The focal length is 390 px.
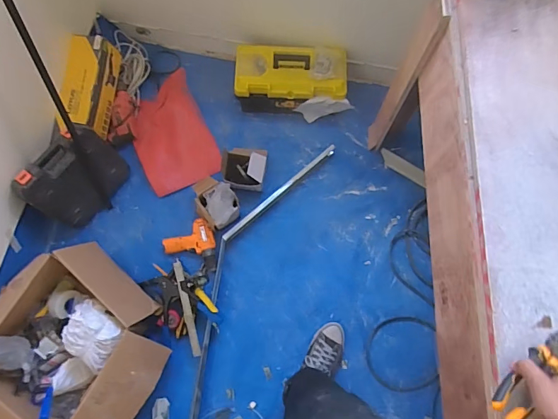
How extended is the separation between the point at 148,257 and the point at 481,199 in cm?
108.6

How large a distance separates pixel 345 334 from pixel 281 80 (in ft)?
2.930

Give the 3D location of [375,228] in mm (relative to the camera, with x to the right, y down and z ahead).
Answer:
(350, 70, 1409)

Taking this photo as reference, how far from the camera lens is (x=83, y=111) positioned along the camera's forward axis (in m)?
1.340

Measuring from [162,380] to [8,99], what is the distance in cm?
95.7

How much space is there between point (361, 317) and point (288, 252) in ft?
1.086

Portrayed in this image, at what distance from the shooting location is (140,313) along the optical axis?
4.079ft

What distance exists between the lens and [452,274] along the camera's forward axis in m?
0.801

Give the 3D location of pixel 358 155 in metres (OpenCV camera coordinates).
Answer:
(0.304, -0.204, 1.484)

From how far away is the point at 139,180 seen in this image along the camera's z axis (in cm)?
143.8

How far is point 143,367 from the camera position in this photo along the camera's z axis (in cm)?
114.8

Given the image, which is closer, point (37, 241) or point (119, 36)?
point (37, 241)

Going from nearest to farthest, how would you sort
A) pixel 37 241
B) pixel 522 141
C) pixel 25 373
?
pixel 522 141, pixel 25 373, pixel 37 241

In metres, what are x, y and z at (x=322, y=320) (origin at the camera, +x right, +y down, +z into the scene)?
(0.151, 0.378, 1.341)

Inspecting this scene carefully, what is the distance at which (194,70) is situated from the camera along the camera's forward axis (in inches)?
61.13

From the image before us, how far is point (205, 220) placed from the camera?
1.368 metres

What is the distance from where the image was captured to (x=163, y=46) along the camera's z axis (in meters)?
1.545

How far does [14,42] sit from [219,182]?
26.71 inches

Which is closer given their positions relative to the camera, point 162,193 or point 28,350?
point 28,350

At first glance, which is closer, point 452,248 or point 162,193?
point 452,248

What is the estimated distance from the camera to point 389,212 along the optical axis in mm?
1422

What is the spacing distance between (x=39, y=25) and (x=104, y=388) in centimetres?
110.9

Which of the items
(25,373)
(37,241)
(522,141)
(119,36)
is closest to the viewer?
(522,141)
